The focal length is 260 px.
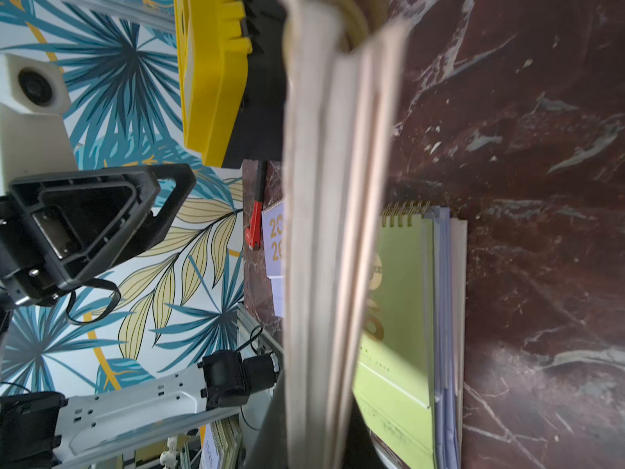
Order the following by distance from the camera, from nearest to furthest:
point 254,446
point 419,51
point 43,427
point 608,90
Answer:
point 254,446 < point 608,90 < point 419,51 < point 43,427

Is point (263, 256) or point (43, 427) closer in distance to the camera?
point (43, 427)

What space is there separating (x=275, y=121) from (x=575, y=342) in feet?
1.121

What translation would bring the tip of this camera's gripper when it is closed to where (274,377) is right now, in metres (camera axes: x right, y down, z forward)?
(-0.078, 0.216, 0.434)

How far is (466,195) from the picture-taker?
21.7cm

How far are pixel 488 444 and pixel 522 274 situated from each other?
0.131 metres

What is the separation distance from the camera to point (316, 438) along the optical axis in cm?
6.1

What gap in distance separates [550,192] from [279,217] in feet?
1.312

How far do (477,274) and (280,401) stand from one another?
0.197 meters

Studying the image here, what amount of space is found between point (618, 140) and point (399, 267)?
0.457ft

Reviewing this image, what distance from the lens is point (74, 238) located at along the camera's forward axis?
0.543ft

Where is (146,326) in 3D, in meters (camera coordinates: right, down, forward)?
(-0.448, 0.231, 0.710)

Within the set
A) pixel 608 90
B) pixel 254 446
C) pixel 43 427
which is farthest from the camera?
pixel 43 427

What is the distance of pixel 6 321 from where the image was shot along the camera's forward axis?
0.224 meters

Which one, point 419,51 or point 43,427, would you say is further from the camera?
point 43,427

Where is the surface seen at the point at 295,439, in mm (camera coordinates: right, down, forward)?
(-4, 43, 60)

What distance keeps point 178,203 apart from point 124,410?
385mm

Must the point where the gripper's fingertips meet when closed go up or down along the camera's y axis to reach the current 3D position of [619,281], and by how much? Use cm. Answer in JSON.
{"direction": "up", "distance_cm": 2.5}

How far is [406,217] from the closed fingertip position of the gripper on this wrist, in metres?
0.142

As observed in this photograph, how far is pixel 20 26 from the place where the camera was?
0.560 metres

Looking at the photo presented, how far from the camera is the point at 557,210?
16.8 cm

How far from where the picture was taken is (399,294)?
21.2cm

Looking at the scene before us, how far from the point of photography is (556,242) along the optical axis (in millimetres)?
169

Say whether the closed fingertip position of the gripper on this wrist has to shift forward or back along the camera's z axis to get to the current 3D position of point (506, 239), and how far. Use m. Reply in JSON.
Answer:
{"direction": "forward", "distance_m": 0.097}

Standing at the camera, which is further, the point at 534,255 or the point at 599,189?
the point at 534,255

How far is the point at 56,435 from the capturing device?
363 millimetres

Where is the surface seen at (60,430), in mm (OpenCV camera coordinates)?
(-351, 254, 367)
